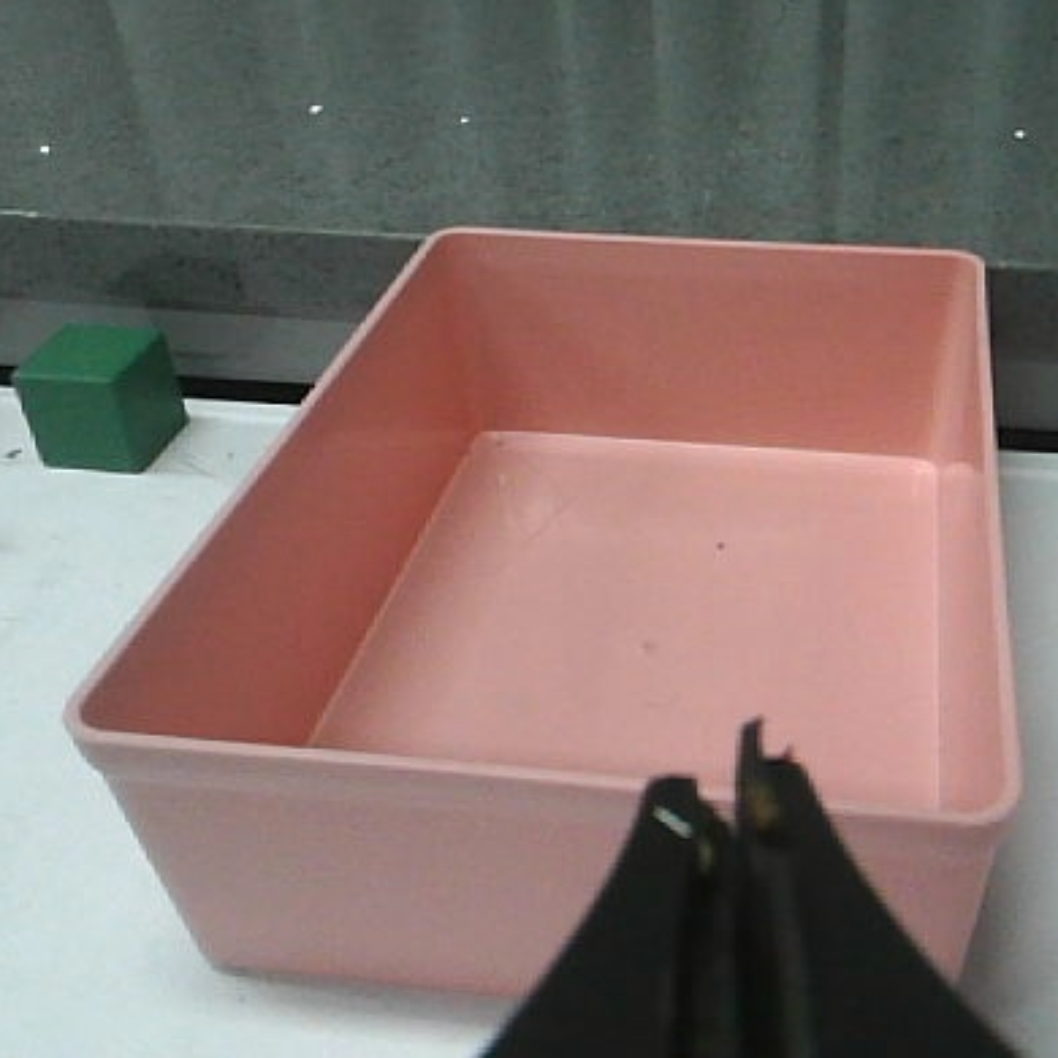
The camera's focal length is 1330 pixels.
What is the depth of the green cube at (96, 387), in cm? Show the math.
True span: about 7.4 cm
Edges: (77, 323), (122, 471)
Span in the image = sqrt((122 - 77)^2 + (471 - 323)^2) = 155 px
Depth = focal length * true span / span in the image = 1330 * 7.4 / 155 = 63.5 cm
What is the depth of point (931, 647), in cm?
50.3
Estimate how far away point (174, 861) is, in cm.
35.9
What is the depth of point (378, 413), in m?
0.511
